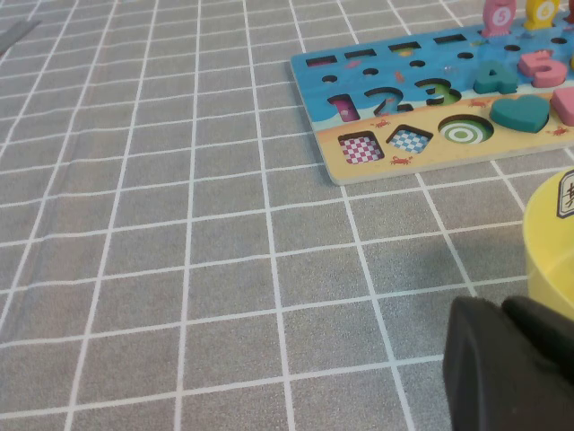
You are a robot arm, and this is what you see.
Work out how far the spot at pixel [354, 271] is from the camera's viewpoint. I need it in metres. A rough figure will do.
0.28
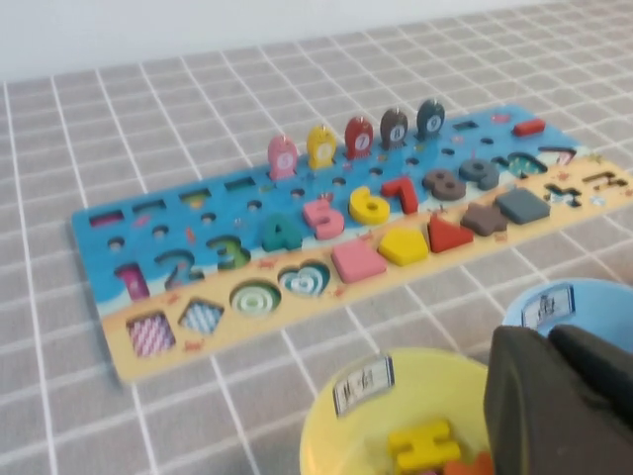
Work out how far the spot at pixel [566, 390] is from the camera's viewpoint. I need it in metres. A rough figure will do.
0.09
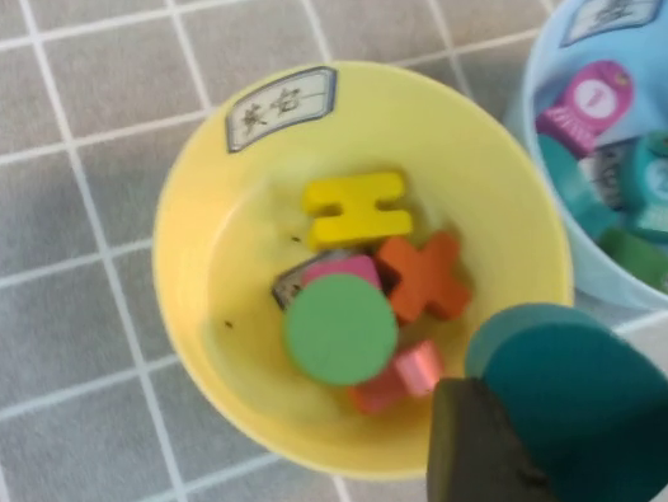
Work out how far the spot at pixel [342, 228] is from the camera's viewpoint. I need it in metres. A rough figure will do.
0.25
